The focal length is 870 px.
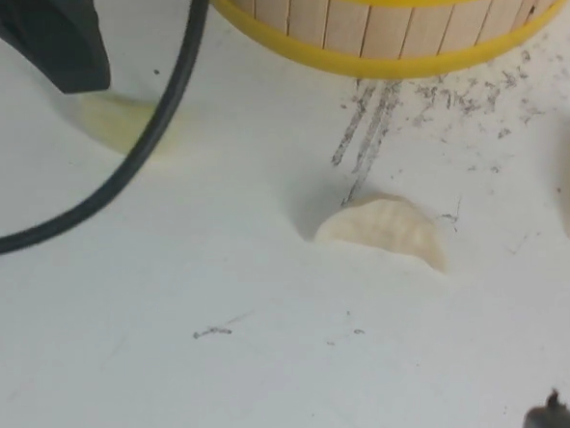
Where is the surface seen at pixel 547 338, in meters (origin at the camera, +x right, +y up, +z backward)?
(0.113, -0.054, -0.383)

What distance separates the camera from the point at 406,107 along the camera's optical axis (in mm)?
433

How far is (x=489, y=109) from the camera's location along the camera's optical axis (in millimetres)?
434

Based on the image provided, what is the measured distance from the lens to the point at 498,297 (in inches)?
15.37

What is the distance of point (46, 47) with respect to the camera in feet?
1.09

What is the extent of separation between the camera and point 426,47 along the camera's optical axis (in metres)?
0.42

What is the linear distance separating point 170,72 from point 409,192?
0.13 metres

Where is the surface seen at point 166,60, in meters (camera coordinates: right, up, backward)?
(-0.060, 0.077, -0.441)

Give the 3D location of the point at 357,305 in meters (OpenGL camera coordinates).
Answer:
(0.032, -0.040, -0.386)

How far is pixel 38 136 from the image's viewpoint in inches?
16.49

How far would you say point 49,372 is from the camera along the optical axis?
367 millimetres

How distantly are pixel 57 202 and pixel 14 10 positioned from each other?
0.12 m

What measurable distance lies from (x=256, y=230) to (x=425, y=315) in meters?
0.09

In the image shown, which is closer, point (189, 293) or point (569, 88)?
point (189, 293)

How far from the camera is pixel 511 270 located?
1.300 feet

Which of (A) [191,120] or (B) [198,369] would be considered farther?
(A) [191,120]

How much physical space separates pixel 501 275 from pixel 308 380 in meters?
0.10

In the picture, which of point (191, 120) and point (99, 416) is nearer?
point (99, 416)

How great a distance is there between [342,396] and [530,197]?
131 mm

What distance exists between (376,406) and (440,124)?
0.14 metres

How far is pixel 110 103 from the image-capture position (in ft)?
1.38
